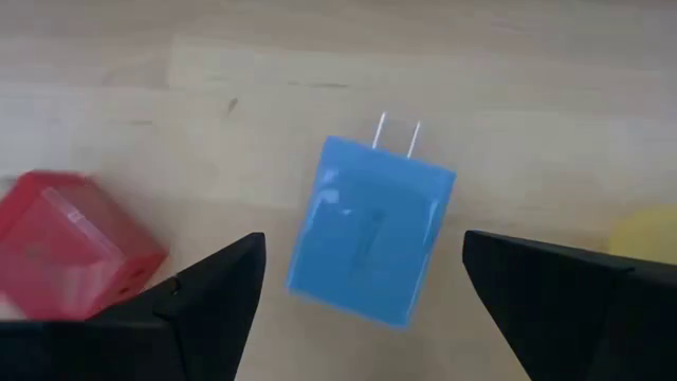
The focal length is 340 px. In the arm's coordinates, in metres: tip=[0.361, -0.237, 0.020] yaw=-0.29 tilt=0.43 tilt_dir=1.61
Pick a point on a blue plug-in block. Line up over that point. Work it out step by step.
Blue plug-in block: pixel (370, 246)
Going straight down, the gripper lands at: (369, 247)
Offset right in the image: about 0.000 m
Offset up in the image: about 0.001 m
Image right, in the arm's axes = (cos(yaw), sin(yaw)) = (cos(-0.29), sin(-0.29)) = (0.958, -0.286)
Image up, in the arm's axes = (-sin(yaw), cos(yaw)) = (0.286, 0.958)
Move = offset right * image right + offset up * image up = 0.000 * (0.958, -0.286) + 0.001 * (0.286, 0.958) = (0.000, 0.001) m
Target = tip + move = (0.361, -0.237) + (0.000, 0.001) = (0.361, -0.236) m
Length of the move = sqrt(0.000^2 + 0.001^2) = 0.001 m
Lined up to begin with (within 0.02 m)? 0.001 < 0.02, so yes
